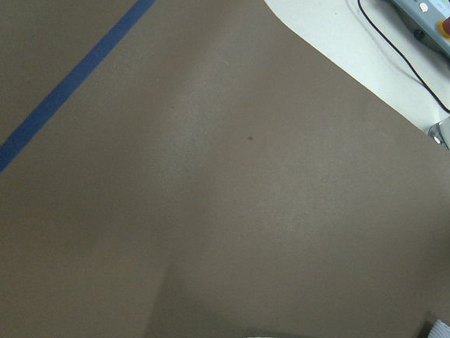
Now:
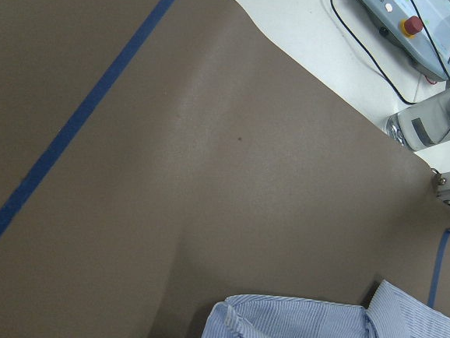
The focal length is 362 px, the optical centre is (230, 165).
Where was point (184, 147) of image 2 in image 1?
[179, 145]
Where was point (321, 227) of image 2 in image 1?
[355, 250]
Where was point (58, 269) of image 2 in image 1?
[2, 295]
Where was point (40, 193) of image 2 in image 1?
out of view
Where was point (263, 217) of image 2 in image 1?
[279, 235]
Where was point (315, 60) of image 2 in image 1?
[342, 63]
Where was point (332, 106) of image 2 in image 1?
[364, 104]
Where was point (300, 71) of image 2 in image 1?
[325, 62]
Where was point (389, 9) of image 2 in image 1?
[424, 9]
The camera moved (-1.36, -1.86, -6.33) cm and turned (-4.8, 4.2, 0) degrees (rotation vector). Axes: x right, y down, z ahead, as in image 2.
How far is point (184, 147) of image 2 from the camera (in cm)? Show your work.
In image 1: (179, 145)
Lens distortion: small
Without the rotation = (179, 145) rotated by (4.8, -4.2, 0) degrees = (151, 114)
Parallax in x = 151 - 184 = -33 px
Pixels from centre = 151 - 230 = -79 px
Depth = (focal length * move right - pixels from centre * move ahead) / parallax = (362 * (-1.36) - (-79) * (-6.33)) / (-33) = (-492.32 - 500.07) / (-33) = -992.39 / (-33) = 30.1 cm
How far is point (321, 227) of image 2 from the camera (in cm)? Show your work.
In image 1: (355, 250)
Lens distortion: small
Without the rotation = (355, 250) rotated by (4.8, -4.2, 0) degrees = (324, 217)
Parallax in y = 217 - 227 = -10 px
Pixels from centre = 217 - 165 = 52 px
Depth = (focal length * move down - pixels from centre * move ahead) / parallax = (362 * (-1.86) - 52 * (-6.33)) / (-10) = (-673.32 - (-329.16)) / (-10) = -344.16 / (-10) = 34.4 cm
